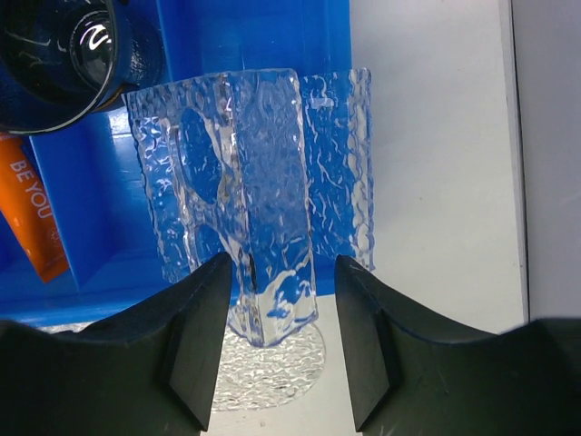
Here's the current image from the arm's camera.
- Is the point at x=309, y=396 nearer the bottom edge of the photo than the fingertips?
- yes
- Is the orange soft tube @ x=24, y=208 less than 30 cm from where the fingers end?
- yes
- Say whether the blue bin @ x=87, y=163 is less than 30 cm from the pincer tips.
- yes
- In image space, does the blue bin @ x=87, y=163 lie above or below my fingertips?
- above
